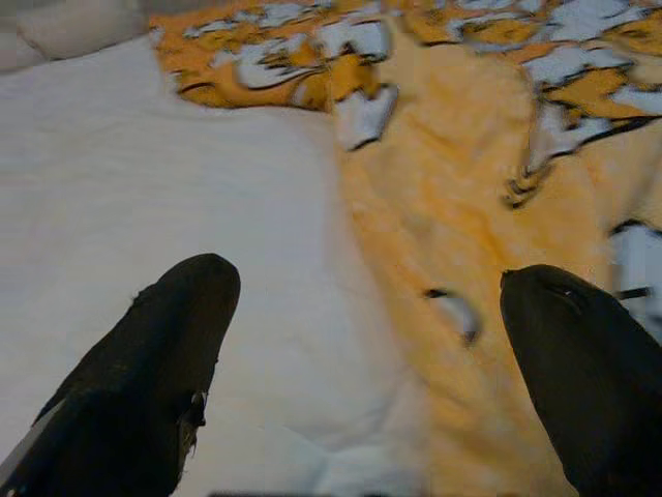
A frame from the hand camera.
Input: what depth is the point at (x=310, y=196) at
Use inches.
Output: I'd estimate 17.3 in.
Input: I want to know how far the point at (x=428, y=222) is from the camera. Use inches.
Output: Looks like 13.7 in.
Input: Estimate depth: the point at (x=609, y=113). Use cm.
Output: Around 35.6 cm.
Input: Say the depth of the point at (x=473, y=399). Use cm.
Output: Estimated at 23.8 cm.
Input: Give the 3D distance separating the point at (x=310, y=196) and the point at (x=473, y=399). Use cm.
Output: ~26.6 cm
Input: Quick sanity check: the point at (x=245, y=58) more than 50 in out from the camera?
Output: No
